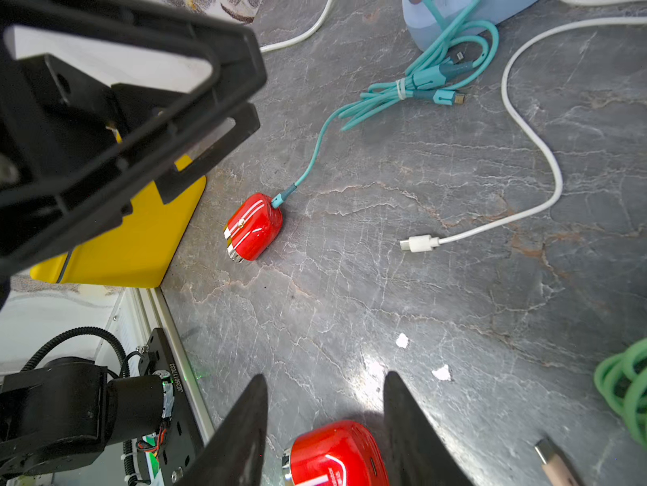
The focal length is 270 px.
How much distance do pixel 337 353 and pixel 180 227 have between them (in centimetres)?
33.7

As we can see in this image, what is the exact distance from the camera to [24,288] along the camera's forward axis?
472 millimetres

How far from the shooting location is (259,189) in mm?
335

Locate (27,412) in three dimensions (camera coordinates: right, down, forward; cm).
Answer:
(-26.0, 13.8, 24.1)

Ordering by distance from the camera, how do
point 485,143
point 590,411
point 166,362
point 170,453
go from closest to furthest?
point 590,411 < point 485,143 < point 170,453 < point 166,362

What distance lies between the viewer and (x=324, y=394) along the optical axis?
220mm

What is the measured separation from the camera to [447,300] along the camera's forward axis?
0.577 ft

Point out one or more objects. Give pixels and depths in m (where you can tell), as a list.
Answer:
- teal cable (316, 155)
- yellow bin (127, 248): 0.399 m
- grey table (472, 295): 0.168 m
- red electric shaver (254, 227): 0.275 m
- white cable (417, 243)

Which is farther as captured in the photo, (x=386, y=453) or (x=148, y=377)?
(x=148, y=377)

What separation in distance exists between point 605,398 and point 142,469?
45.1cm

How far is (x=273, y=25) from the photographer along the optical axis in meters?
0.400

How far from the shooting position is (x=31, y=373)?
0.838 feet

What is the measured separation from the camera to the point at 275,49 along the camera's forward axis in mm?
379

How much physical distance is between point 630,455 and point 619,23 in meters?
0.200

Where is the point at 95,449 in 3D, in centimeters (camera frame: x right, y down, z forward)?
(-21.6, 18.2, 26.1)

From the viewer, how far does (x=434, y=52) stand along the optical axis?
0.194 metres

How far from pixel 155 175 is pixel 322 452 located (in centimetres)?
18.1

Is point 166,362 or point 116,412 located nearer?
point 116,412
